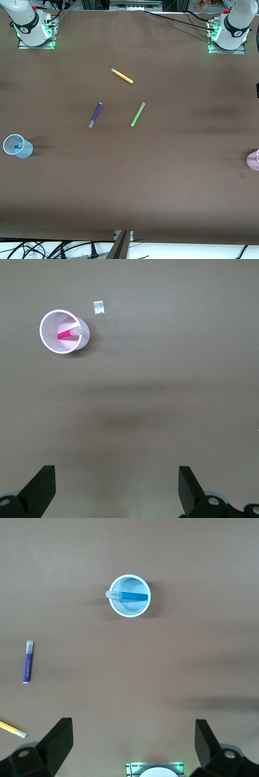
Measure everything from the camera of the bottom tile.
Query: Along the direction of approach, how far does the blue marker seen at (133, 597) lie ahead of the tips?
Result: The blue marker seen at (133, 597) is 0.343m ahead.
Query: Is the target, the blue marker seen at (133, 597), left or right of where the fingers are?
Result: Hmm, left.
